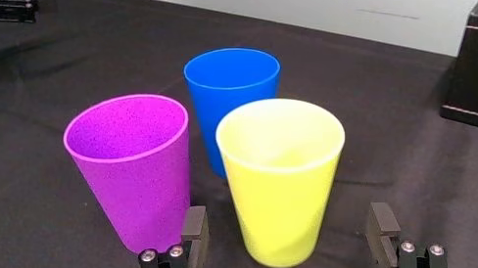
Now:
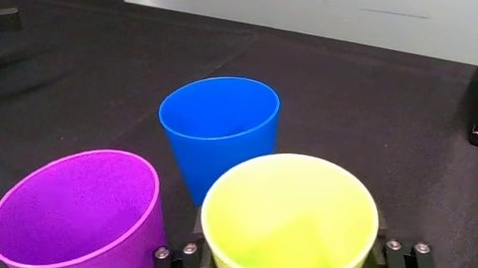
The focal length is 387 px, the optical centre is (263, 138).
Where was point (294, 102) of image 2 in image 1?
[292, 81]
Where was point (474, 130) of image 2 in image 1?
[443, 104]
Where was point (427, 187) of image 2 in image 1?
[401, 147]
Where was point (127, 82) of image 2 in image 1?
[145, 63]
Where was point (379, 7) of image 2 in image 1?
[374, 7]
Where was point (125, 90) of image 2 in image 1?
[144, 69]
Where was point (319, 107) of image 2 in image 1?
[314, 86]
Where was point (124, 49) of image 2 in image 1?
[141, 36]
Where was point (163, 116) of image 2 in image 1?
[187, 74]
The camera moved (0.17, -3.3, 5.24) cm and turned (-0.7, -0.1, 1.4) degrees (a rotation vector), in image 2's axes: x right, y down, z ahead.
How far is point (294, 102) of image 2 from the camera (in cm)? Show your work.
Same point in image 1: (292, 81)
Lens distortion: small
With the camera's turn undone = (292, 81) rotated by (0.7, 0.1, -1.4) degrees = (291, 75)
Parallax in y = 75 - 102 = -27 px
Pixels from centre = 75 - 138 = -63 px
Depth = (focal length · move down - pixels from centre · move ahead) / parallax = (387 · (-3.3) - (-63) · 5.24) / (-27) = (-1277.1 - (-330.12)) / (-27) = -946.98 / (-27) = 35.1 cm
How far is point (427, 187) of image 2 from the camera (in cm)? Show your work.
Same point in image 1: (401, 147)
Lens distortion: small
With the camera's turn undone = (401, 147) rotated by (0.7, 0.1, -1.4) degrees = (402, 139)
Parallax in y = 139 - 187 = -48 px
Pixels from centre = 139 - 138 = 1 px
Depth = (focal length · move down - pixels from centre · move ahead) / parallax = (387 · (-3.3) - 1 · 5.24) / (-48) = (-1277.1 - 5.24) / (-48) = -1282.34 / (-48) = 26.7 cm
